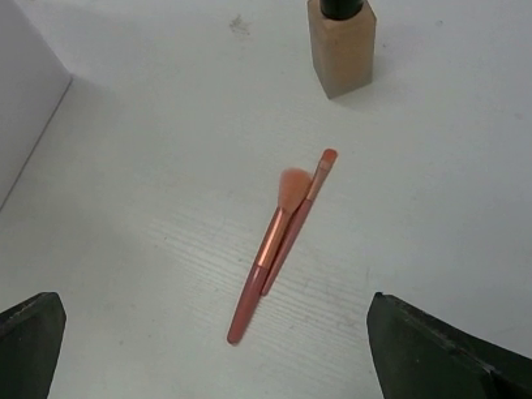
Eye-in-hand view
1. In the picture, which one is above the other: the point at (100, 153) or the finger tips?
the point at (100, 153)
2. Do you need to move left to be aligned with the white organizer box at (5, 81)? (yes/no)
yes
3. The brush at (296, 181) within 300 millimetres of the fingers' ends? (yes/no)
yes
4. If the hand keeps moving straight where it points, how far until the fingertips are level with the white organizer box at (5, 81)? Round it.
22 centimetres
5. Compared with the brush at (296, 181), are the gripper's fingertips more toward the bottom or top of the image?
bottom
